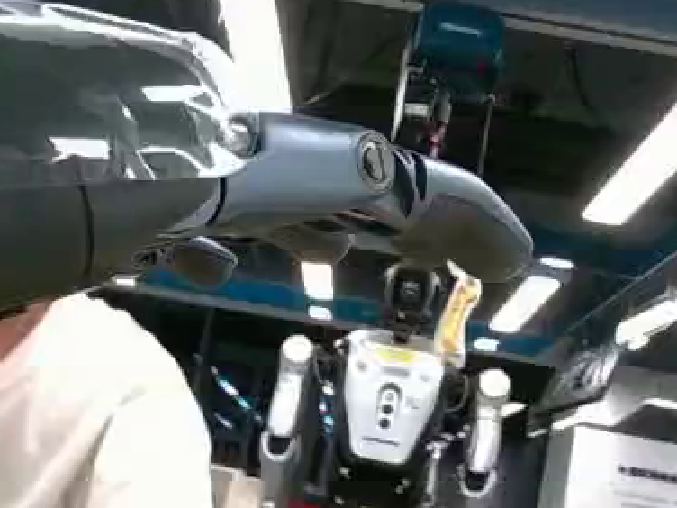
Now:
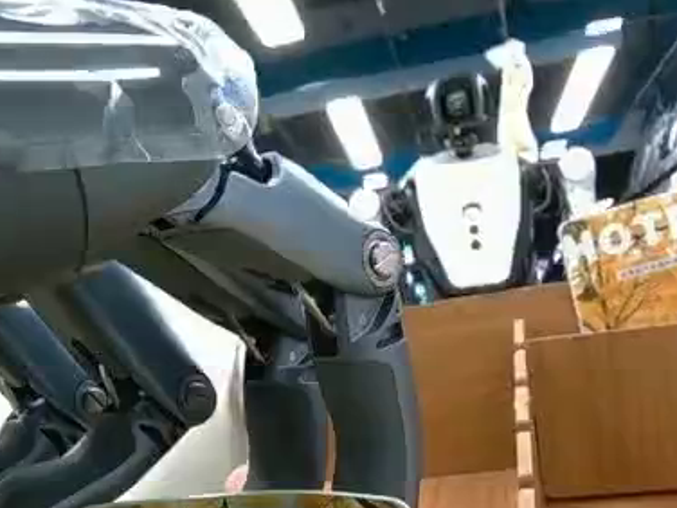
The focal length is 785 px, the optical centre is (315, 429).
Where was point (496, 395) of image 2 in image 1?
out of view
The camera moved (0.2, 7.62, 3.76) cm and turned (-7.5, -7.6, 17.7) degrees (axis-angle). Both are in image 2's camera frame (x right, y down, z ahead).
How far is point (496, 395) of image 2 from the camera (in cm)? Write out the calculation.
In image 1: out of view, so can't triangulate
Estimated depth ≈ 26.1 cm
